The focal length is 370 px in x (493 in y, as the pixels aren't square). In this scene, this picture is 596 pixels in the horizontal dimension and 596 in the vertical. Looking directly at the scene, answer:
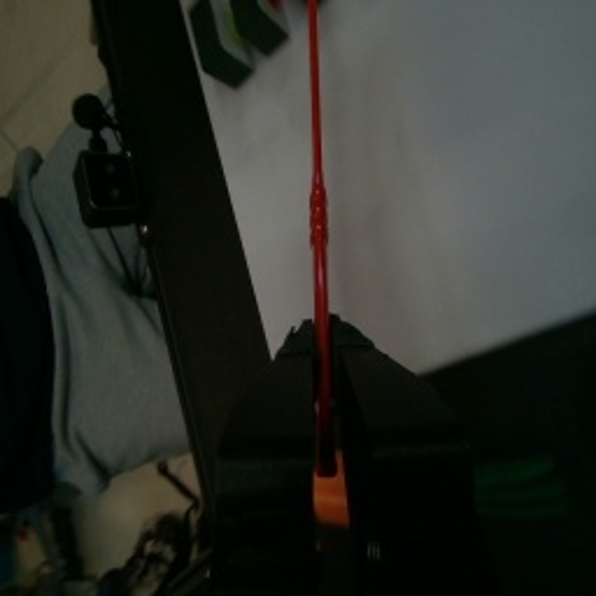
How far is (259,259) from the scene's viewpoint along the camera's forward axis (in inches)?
11.17

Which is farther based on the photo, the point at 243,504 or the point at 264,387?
the point at 264,387

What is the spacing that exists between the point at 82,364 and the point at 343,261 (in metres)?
0.460

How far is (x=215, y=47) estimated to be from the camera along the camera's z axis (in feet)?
0.791

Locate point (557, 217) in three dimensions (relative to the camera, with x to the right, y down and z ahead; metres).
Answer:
(0.132, -0.031, 0.184)

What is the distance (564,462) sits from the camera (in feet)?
0.613

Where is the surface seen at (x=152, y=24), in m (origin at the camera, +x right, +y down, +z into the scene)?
(-0.139, -0.193, 0.339)

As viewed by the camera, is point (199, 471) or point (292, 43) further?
point (199, 471)

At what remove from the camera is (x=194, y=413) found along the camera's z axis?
0.330 m

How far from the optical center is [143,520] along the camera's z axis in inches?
46.90

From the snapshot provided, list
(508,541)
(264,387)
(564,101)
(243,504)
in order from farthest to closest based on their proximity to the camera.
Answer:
1. (508,541)
2. (564,101)
3. (264,387)
4. (243,504)

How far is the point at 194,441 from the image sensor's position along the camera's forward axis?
33.1cm

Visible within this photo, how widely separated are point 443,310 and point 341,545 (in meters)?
0.145

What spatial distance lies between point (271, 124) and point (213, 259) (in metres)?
0.097

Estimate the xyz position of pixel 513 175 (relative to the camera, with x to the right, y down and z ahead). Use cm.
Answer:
(11.4, -4.9, 19.4)

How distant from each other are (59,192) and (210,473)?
44.5cm

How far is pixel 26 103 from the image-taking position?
1404 mm

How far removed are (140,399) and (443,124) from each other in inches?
18.71

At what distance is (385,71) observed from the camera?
0.227m

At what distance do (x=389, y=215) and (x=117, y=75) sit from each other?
1.018ft

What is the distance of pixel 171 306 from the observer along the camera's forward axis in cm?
34.0

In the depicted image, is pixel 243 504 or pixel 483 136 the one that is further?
pixel 483 136

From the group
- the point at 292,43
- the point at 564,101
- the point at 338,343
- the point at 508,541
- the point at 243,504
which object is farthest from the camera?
the point at 292,43
